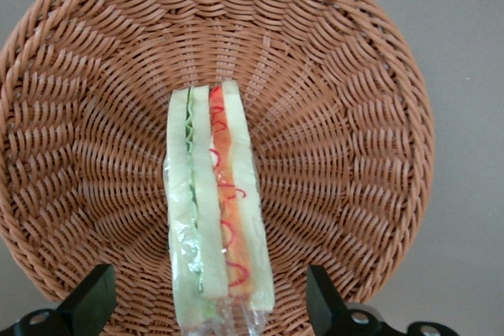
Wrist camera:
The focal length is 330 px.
**Question:** If this photo were rotated 180 degrees, would the basket at (67, 127) end up left of centre?
**Answer:** No

**Question:** Would the basket at (67, 127) mostly fit inside a crop of the image's left half?
**Answer:** Yes

